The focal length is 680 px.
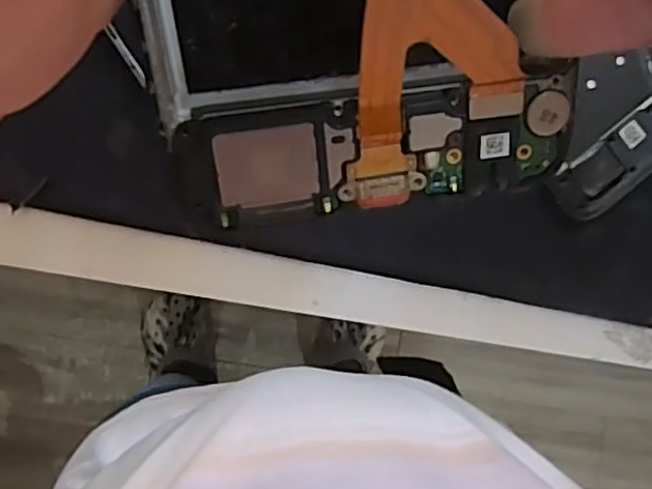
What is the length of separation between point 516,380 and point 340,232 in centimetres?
122.1

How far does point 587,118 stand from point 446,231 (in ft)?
0.226

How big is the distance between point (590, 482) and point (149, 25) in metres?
1.429

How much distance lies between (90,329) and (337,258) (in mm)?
1086

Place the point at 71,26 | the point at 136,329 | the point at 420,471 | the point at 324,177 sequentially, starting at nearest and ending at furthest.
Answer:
the point at 71,26, the point at 324,177, the point at 420,471, the point at 136,329

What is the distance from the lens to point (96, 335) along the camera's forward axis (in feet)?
4.089

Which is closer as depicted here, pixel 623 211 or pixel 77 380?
pixel 623 211

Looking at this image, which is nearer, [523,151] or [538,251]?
[523,151]

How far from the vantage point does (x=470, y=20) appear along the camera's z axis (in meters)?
0.098

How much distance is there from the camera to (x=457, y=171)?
0.121 metres

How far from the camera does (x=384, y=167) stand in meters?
0.117

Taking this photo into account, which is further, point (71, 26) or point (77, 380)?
point (77, 380)

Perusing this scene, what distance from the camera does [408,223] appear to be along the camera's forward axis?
0.259m

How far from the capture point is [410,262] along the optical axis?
259 millimetres

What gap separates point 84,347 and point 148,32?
4.038 feet

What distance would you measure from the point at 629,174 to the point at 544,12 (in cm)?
18.0

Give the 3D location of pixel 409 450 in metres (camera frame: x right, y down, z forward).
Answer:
(0.034, 0.082, 0.273)

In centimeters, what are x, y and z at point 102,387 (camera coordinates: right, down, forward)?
(-40.2, 25.8, 124.5)

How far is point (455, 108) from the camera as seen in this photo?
11.5cm

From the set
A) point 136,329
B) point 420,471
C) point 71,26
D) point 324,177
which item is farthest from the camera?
point 136,329

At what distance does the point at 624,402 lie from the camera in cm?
139.3

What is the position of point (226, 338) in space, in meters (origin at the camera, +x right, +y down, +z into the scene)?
(-0.185, 0.174, 1.280)

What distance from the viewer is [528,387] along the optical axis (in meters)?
1.380
